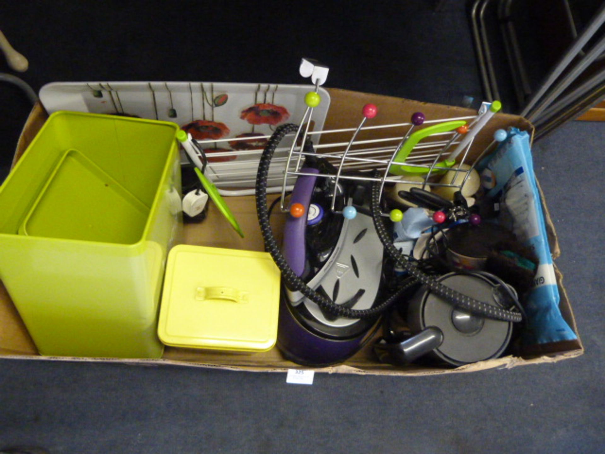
Prompt: Could you estimate how far the blue plastic packaging bag is from the camera?
(1) 112 cm (2) 74 cm (3) 49 cm (4) 169 cm
Response: (1) 112 cm

Prompt: Compute the depth of the yellow plastic lid in camera coordinates.
(1) 106 cm (2) 51 cm (3) 222 cm (4) 24 cm
Response: (1) 106 cm

Prompt: How far is the point at (599, 382) beyond the point at (66, 215) as seen from the camera?
(1) 29 cm (2) 54 cm (3) 16 cm
Response: (1) 29 cm

